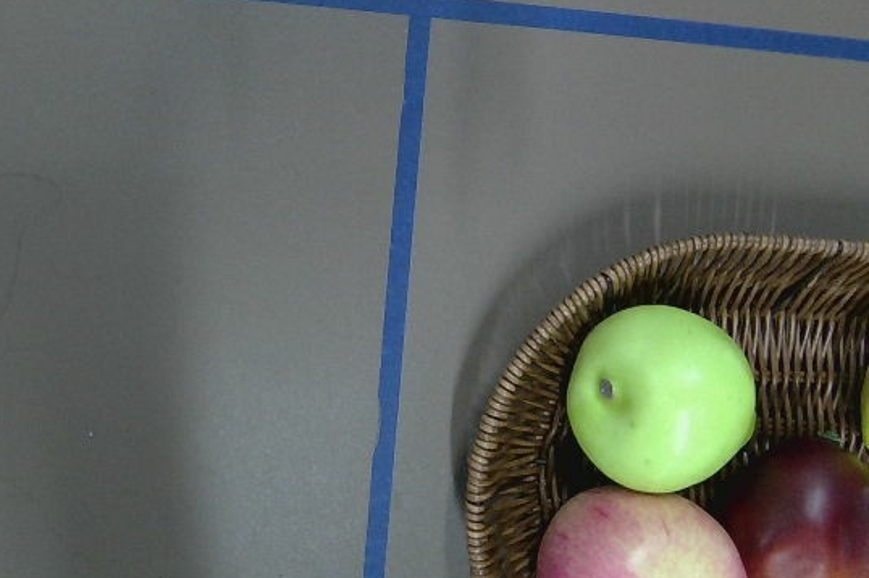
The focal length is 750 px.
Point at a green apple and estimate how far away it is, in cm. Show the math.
Pixel: (663, 381)
Endpoints: (661, 305), (661, 491)
Apparent size = 491 - 305 = 186 px
Physical size ≈ 7.3 cm
Depth = focal length · physical size / apparent size = 750 · 7.3 / 186 = 29.4 cm
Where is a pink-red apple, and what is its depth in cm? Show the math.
Pixel: (637, 565)
Endpoints: (538, 562), (740, 562)
Apparent size = 740 - 538 = 202 px
Physical size ≈ 7.7 cm
Depth = focal length · physical size / apparent size = 750 · 7.7 / 202 = 28.6 cm
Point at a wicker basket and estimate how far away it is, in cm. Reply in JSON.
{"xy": [789, 296], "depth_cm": 34.3}
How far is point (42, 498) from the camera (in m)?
0.336
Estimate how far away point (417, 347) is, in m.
0.346
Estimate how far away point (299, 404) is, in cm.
34.3
